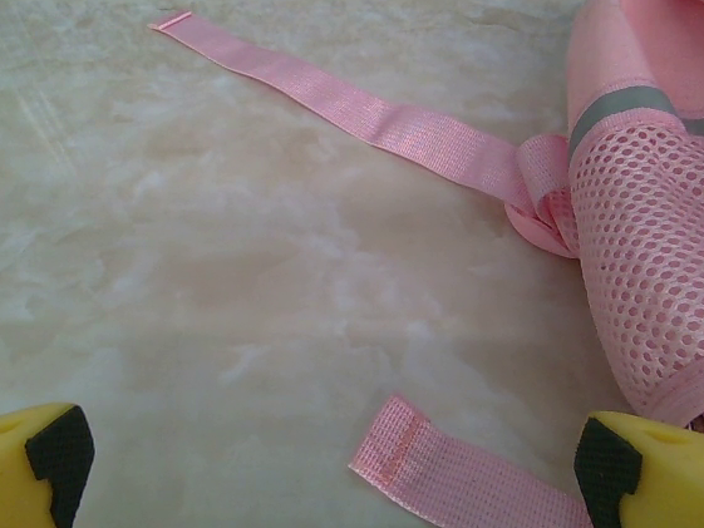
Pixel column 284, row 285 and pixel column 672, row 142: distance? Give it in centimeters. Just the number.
13.2
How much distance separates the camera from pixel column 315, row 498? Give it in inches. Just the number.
5.7
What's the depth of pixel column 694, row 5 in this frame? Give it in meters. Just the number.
0.162
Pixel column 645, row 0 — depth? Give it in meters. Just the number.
0.170
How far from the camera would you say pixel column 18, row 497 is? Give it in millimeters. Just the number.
73
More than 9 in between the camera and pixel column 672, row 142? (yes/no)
no
